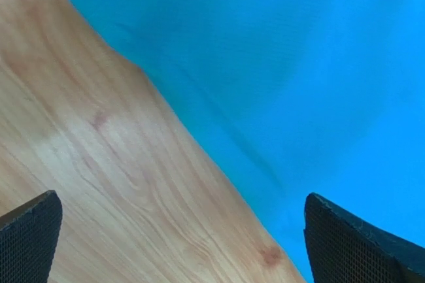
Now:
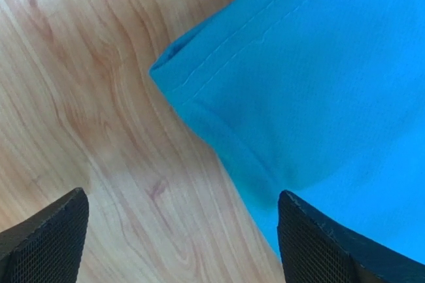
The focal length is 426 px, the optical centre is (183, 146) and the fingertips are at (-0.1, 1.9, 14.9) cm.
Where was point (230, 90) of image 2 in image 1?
[148, 13]
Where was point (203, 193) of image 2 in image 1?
[141, 116]
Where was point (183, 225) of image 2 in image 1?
[129, 151]
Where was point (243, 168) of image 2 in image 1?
[174, 86]
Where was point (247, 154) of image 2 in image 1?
[175, 73]
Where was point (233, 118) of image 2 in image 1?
[155, 38]
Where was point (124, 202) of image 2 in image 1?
[71, 135]
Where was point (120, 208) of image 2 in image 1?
[68, 142]
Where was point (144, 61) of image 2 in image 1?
out of view
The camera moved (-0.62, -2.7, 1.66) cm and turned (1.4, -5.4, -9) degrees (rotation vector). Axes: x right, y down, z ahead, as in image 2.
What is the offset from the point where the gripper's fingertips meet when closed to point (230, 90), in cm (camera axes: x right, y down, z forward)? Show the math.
Same point in image 1: (148, 13)
Lens distortion: small
Without the rotation = (148, 13) rotated by (-1.4, 5.4, 9) degrees = (208, 24)
Disparity in y = 24 - 90 = -66 px
Pixels from centre = 24 - 146 = -122 px
Depth = (focal length × move down - pixels from centre × move ahead) / disparity = (426 × (-2.7) - (-122) × 1.66) / (-66) = (-1150.2 - (-202.52)) / (-66) = -947.68 / (-66) = 14.4 cm
Right of the camera = (x - centre x) × depth / focal length = (230 - 183) × 14.4 / 426 = 1.6 cm
Down from the camera = (y - centre y) × depth / focal length = (90 - 146) × 14.4 / 426 = -1.9 cm
Offset = (right, down, depth) - fingertips = (1.6, -1.9, 14.4) - (-0.1, 1.9, 14.9) = (1.7, -3.8, -0.5) cm
Between the fingers? no
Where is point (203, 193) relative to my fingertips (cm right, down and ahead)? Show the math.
Same point in image 1: (141, 116)
Lens distortion: small
Without the rotation = (141, 116) rotated by (-1.4, 5.4, 9) degrees = (186, 123)
Disparity in y = 123 - 193 = -70 px
Pixels from centre = 123 - 146 = -23 px
Depth = (focal length × move down - pixels from centre × move ahead) / disparity = (426 × (-2.7) - (-23) × 1.66) / (-70) = (-1150.2 - (-38.18)) / (-70) = -1112.02 / (-70) = 15.9 cm
Right of the camera = (x - centre x) × depth / focal length = (203 - 183) × 15.9 / 426 = 0.7 cm
Down from the camera = (y - centre y) × depth / focal length = (193 - 146) × 15.9 / 426 = 1.8 cm
Offset = (right, down, depth) - fingertips = (0.7, 1.8, 15.9) - (-0.1, 1.9, 14.9) = (0.8, -0.1, 1.0) cm
Between the fingers? maybe
